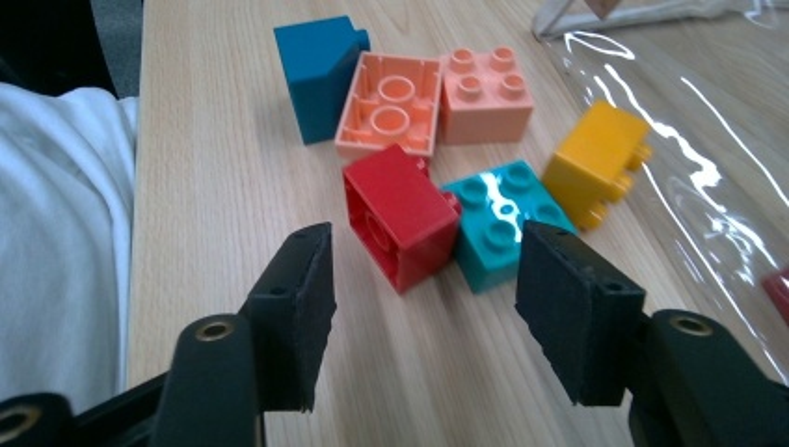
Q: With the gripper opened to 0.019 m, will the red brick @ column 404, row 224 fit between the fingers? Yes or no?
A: No.
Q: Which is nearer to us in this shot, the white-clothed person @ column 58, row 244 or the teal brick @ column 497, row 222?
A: The teal brick.
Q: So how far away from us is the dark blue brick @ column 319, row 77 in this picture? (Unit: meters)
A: About 0.137 m.
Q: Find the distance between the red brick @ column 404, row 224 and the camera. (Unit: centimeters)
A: About 10.8 cm.
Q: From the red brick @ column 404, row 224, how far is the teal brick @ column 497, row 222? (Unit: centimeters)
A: About 2.9 cm.
